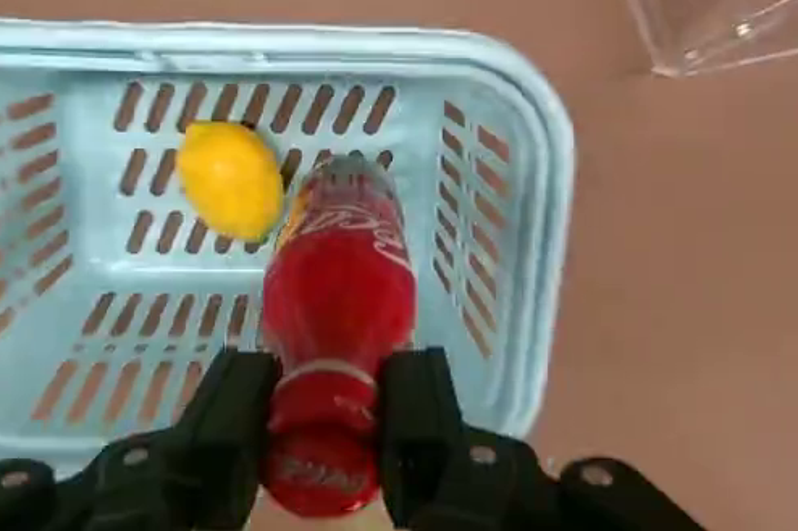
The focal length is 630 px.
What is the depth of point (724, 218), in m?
0.489
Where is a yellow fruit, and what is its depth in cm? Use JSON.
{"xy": [230, 179], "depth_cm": 39.6}
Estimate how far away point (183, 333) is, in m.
0.415
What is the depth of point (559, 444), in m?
0.548
